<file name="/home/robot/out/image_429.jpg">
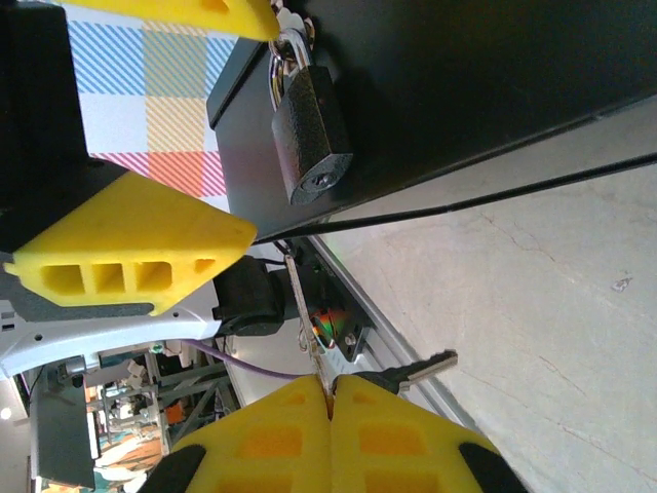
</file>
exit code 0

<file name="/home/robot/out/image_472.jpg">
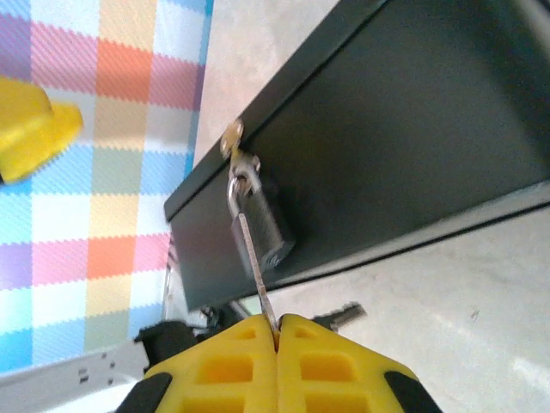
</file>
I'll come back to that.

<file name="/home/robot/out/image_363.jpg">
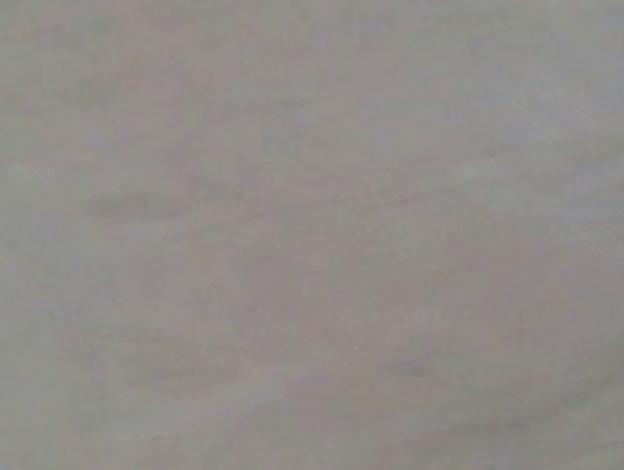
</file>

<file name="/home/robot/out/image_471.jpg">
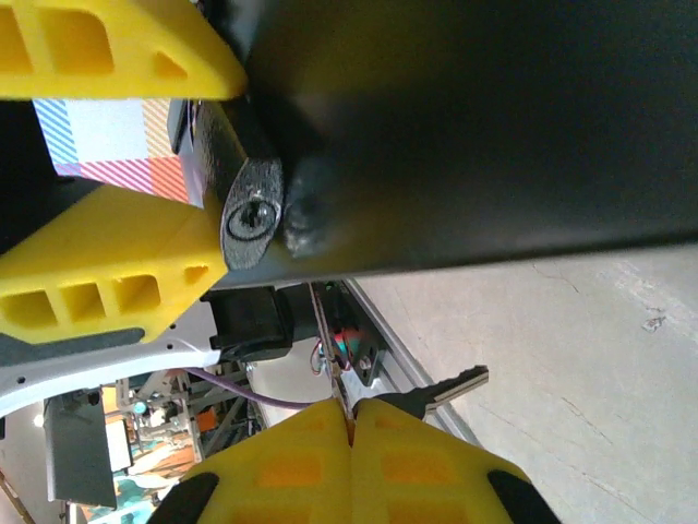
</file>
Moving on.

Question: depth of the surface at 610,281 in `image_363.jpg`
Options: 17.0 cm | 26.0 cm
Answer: 26.0 cm

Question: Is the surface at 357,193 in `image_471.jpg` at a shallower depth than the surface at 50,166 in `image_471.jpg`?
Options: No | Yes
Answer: Yes

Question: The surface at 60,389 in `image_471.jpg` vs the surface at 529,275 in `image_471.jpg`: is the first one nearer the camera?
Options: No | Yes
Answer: No

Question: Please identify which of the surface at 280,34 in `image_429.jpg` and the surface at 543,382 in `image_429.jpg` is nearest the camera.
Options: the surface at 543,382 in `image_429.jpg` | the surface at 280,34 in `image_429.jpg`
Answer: the surface at 280,34 in `image_429.jpg`

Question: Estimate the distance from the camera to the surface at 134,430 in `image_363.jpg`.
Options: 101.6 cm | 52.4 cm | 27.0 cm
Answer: 27.0 cm

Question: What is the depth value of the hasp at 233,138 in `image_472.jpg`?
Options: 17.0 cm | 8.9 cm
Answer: 17.0 cm

